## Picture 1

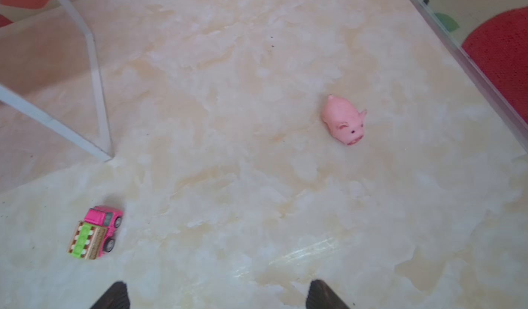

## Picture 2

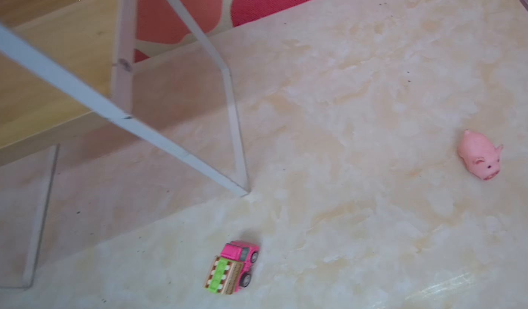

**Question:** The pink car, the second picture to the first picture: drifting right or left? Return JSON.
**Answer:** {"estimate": "left"}

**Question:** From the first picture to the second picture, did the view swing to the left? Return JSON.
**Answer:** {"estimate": "yes"}

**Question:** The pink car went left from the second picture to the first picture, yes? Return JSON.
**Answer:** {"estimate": "yes"}

